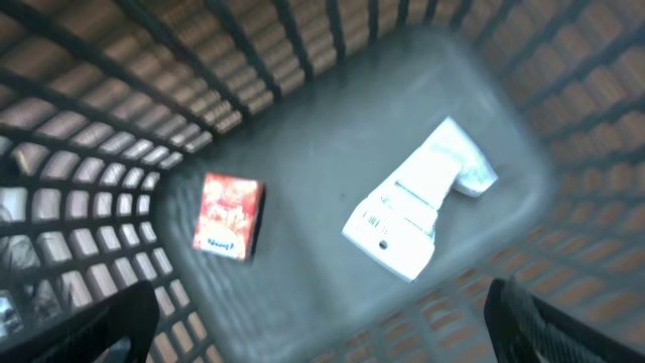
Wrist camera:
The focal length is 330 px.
sideways offset the red packet vs gripper
Give it in millimetres. Roughly is fine. Answer in JSON. Count left as positive.

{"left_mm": 86}

